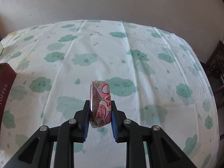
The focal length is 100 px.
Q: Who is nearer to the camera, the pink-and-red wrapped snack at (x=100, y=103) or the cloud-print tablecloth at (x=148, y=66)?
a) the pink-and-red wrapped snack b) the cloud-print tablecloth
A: a
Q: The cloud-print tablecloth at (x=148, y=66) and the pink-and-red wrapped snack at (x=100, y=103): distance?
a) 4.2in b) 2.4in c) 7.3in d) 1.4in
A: c
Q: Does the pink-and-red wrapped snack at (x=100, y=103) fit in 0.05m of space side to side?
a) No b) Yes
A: b
